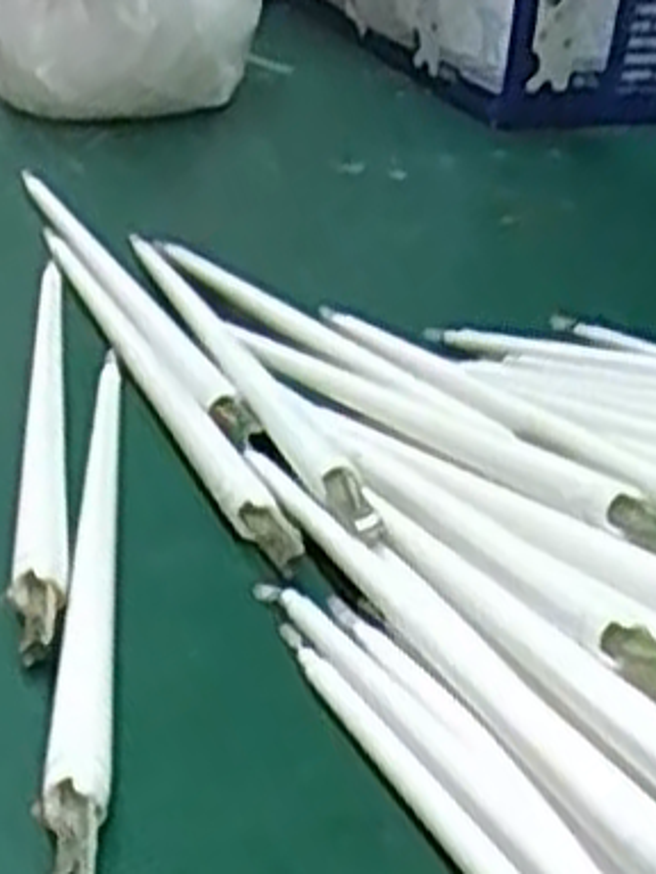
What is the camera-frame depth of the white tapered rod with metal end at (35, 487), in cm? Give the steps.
Edges: (61, 272), (20, 655)
Physical size parallel to the image plane ≈ 9.8 cm
Apparent size = sqrt((61 - 20)^2 + (655 - 272)^2) = 385 px
Focal length ≈ 1590 px
Distance from the camera = focal length * physical size / apparent size = 1590 * 9.8 / 385 = 40.5 cm
